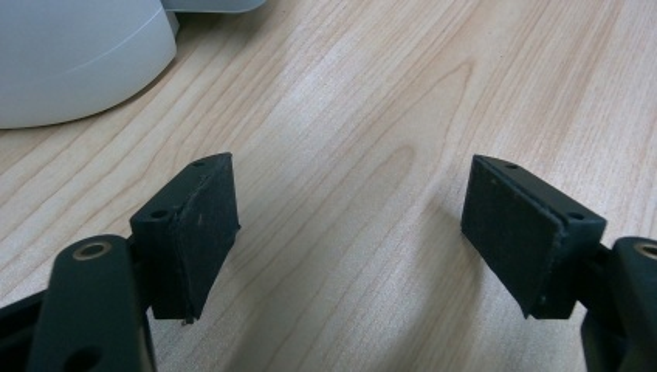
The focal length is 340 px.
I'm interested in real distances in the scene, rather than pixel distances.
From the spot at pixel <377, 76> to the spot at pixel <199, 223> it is 93 mm.
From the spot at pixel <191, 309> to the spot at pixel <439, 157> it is 89 mm.
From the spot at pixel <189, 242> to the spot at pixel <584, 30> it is 176 mm.
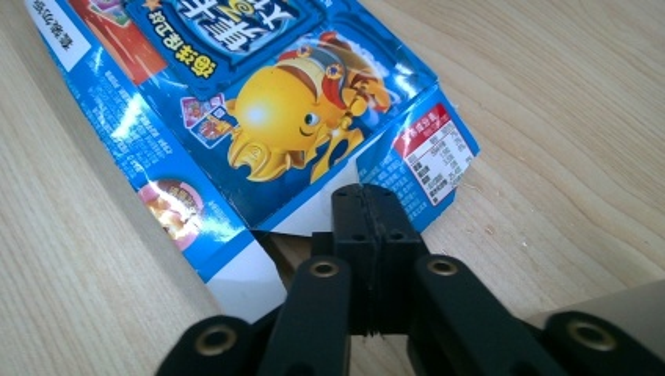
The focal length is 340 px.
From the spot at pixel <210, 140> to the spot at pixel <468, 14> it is 165 mm.
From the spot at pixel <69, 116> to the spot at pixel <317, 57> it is 112 mm.
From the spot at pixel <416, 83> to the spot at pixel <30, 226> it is 154 mm.
